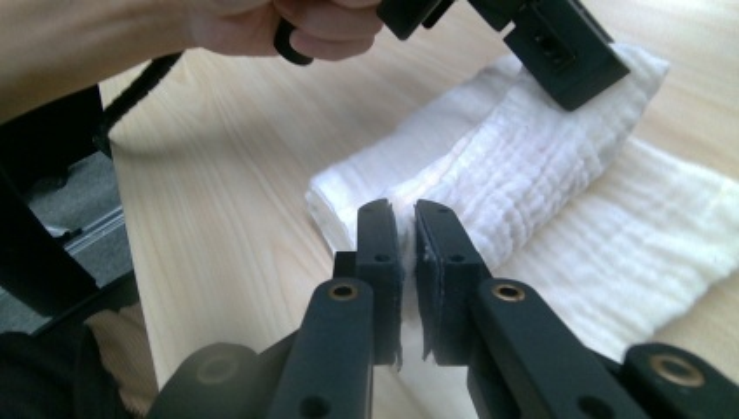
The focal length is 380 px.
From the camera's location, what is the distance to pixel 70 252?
1212mm

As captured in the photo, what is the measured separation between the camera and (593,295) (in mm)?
141

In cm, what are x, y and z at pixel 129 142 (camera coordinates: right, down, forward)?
(-18.2, -5.1, 28.6)

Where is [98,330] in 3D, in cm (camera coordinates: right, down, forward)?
(-21.0, 9.5, 29.2)

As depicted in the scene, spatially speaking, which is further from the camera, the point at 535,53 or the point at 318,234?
the point at 318,234

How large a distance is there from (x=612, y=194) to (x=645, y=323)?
6.0cm

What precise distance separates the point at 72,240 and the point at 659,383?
156.8 cm

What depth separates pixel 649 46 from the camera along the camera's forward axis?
8.71 inches

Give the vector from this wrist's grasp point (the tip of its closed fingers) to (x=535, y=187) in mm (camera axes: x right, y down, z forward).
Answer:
(52, -14, 24)

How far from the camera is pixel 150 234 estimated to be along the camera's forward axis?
0.219 m

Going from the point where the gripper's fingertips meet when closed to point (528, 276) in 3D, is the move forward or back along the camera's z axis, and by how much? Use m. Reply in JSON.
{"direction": "forward", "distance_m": 0.039}

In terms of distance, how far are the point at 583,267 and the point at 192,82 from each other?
319mm

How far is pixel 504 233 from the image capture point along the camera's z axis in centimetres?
12.5

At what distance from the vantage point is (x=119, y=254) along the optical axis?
1158 mm

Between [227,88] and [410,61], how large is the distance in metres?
0.147

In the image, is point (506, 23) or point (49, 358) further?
point (49, 358)

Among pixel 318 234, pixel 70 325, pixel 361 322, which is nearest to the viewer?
pixel 361 322

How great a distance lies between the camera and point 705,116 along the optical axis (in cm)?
18.3

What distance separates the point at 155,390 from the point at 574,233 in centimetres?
26.3

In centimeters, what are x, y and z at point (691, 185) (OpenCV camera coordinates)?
(13.8, -1.0, 16.1)

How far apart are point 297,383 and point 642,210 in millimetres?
169

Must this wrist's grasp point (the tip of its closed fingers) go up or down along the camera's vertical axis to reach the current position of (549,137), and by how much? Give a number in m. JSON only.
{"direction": "up", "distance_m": 0.035}

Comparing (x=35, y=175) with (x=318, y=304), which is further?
(x=35, y=175)

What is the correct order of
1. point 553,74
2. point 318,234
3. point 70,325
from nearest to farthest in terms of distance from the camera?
point 553,74
point 318,234
point 70,325

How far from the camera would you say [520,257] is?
15.7cm

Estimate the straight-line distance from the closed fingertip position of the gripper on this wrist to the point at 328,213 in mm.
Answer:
71

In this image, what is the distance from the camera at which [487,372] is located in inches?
2.58
